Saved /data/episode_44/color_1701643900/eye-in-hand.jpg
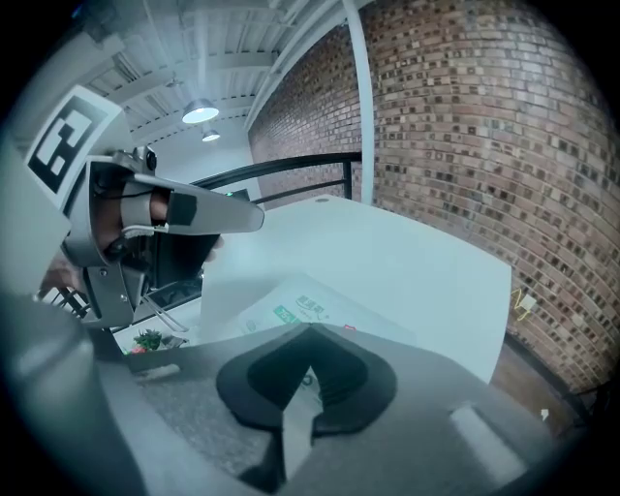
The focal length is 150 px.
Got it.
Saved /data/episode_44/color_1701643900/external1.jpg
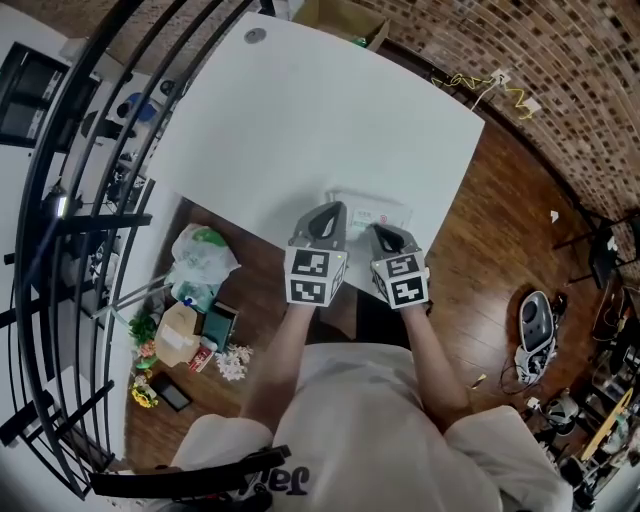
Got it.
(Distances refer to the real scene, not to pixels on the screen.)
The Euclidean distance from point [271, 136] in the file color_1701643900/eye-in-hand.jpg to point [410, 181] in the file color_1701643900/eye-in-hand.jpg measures 2956 mm.
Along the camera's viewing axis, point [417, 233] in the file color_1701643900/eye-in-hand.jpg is 349 mm out.
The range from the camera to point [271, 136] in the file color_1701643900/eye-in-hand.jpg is 2547 mm.
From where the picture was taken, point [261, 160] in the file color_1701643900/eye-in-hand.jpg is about 3776 mm away.
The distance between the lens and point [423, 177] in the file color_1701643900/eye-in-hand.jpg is 797 mm.
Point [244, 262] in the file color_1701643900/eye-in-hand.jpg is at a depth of 336 mm.
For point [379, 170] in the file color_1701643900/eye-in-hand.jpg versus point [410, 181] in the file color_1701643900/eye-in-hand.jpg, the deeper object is point [379, 170] in the file color_1701643900/eye-in-hand.jpg.
